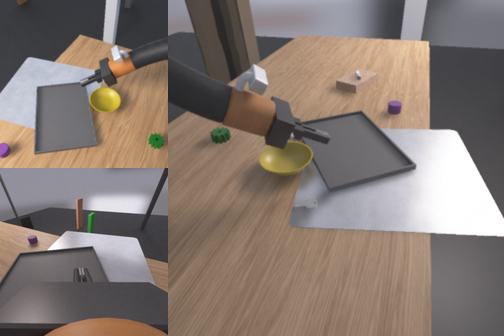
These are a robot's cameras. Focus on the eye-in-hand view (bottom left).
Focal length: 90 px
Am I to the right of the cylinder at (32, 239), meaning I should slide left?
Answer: yes
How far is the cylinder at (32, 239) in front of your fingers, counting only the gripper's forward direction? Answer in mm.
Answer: Approximately 241mm.
